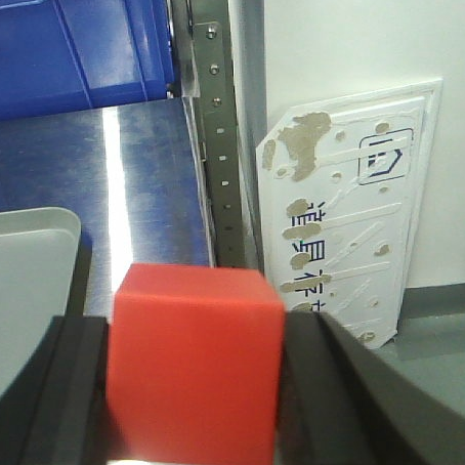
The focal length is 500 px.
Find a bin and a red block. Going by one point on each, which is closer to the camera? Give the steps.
Bin: pixel (3, 51), depth ≈ 54.8 cm
Red block: pixel (197, 330), depth ≈ 9.2 cm
Comparison: 9.2 < 54.8
Answer: red block
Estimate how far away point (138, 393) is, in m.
0.094
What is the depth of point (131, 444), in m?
0.095
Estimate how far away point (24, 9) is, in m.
0.515
